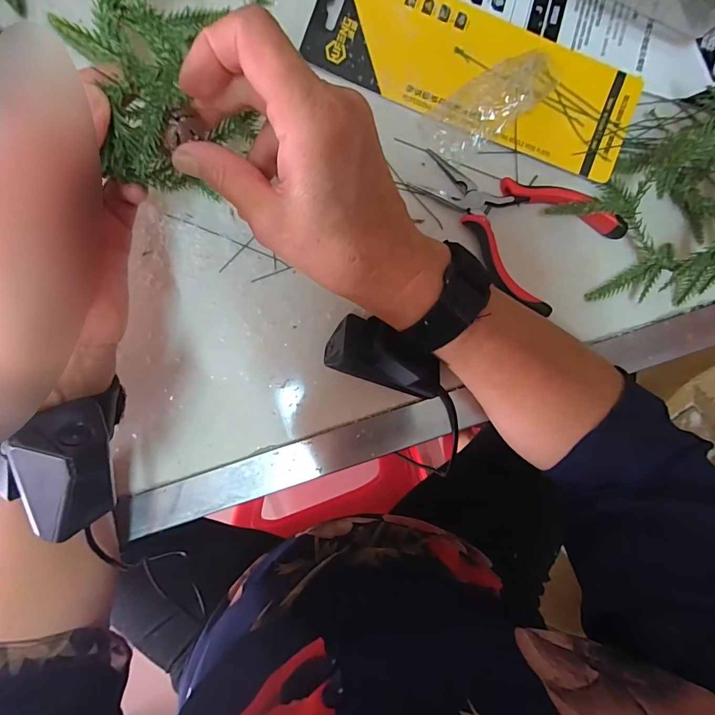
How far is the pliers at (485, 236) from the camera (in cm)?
26.0
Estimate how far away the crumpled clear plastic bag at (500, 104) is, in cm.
25.5
